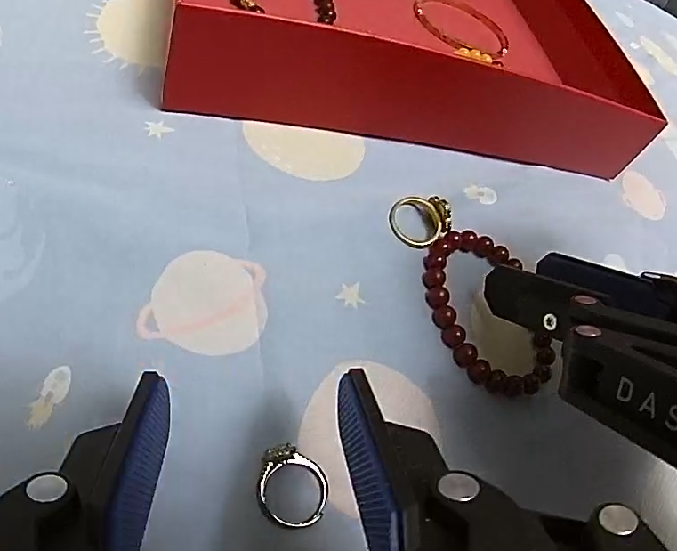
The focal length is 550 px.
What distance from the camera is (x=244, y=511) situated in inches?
5.39

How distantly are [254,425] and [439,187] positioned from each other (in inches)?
4.99

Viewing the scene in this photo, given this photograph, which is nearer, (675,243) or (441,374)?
(441,374)

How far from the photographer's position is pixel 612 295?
7.19 inches

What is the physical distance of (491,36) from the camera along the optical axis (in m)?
0.308

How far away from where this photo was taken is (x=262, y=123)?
0.676 feet

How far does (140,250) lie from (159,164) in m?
0.036

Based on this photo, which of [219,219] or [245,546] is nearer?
[245,546]

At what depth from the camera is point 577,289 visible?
16.2cm

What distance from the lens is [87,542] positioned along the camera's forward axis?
0.067m

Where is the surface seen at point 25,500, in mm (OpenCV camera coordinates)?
(-46, 35, 68)

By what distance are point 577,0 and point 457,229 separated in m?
0.195

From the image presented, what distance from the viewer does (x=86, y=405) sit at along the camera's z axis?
13.6cm

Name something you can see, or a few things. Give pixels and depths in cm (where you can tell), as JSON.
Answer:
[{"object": "stone", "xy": [418, 218], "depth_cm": 21.1}, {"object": "silver ring", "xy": [293, 485]}, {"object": "red tray", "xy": [391, 102], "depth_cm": 20.6}, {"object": "dark red bead bracelet", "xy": [463, 304]}]

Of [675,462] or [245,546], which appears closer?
[675,462]

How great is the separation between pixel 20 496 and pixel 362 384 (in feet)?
0.243

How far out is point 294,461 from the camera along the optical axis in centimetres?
14.7

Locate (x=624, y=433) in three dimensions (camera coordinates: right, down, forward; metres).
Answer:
(0.066, 0.036, 0.109)
